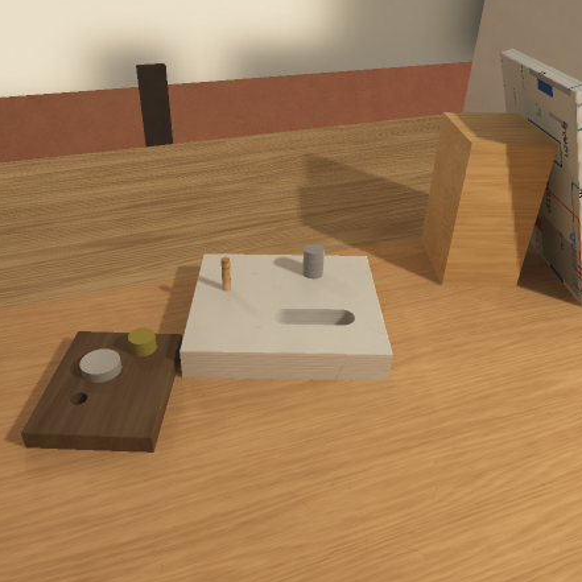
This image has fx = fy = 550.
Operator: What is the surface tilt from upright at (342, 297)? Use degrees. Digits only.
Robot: 90
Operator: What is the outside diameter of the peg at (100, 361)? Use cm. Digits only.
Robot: 2.5
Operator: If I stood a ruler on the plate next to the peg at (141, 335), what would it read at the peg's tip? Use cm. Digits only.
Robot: 1.1
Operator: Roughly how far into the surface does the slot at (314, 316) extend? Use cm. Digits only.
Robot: 1.3
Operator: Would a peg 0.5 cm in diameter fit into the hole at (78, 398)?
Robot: Yes
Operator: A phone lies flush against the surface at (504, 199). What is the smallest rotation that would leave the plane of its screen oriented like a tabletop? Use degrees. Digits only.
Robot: 90
